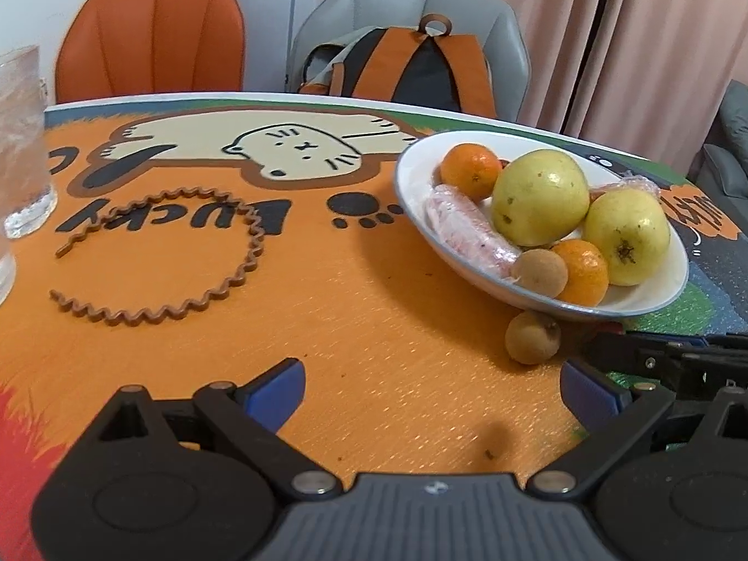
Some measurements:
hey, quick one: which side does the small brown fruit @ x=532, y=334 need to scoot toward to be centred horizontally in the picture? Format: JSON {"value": "left"}
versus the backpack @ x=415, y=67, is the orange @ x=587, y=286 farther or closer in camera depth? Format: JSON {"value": "closer"}
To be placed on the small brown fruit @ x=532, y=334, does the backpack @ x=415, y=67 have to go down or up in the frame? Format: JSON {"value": "down"}
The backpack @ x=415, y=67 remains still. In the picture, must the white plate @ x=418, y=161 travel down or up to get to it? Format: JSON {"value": "up"}
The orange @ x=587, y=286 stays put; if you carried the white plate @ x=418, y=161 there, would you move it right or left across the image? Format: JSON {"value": "right"}
